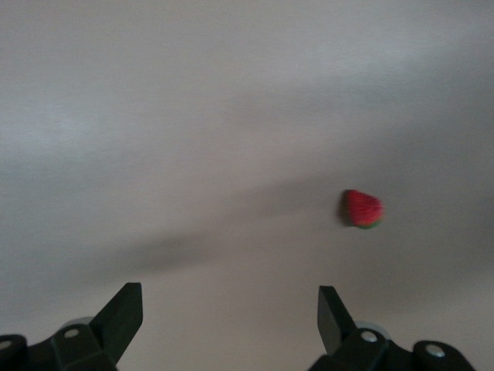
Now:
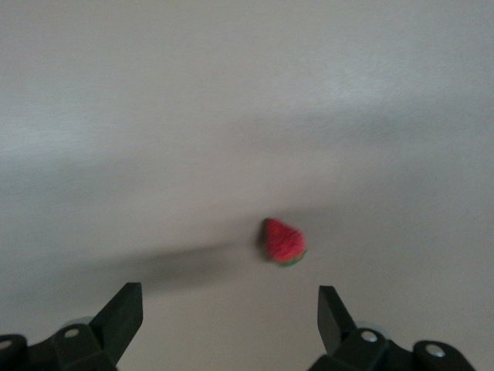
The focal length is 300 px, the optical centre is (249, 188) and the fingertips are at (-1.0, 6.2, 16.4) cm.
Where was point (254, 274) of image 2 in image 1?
[338, 237]
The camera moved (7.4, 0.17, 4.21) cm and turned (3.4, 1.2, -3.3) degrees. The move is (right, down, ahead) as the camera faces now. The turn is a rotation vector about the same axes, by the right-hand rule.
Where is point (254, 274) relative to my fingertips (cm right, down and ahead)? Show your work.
In image 1: (338, 237)
Lens distortion: small
With the camera's turn undone = (338, 237) rotated by (-3.4, -1.2, 3.3) degrees = (329, 260)
Disparity in x = 329 - 254 = 75 px
Pixels from centre = 329 - 249 = 80 px
Depth = (focal length * move right - pixels from centre * move ahead) / disparity = (300 * 7.4 - 80 * 4.21) / 75 = (2220 - 336.8) / 75 = 1883.2 / 75 = 25.1 cm
Right of the camera = (x - centre x) * depth / focal length = (254 - 249) * 25.1 / 300 = 0.4 cm
Down from the camera = (y - centre y) * depth / focal length = (274 - 188) * 25.1 / 300 = 7.2 cm
From the fingertips = (right, down, depth) - fingertips = (0.4, 7.2, 25.1) - (-1.0, 6.2, 16.4) = (1.4, 1.0, 8.7) cm
Between the fingers? no
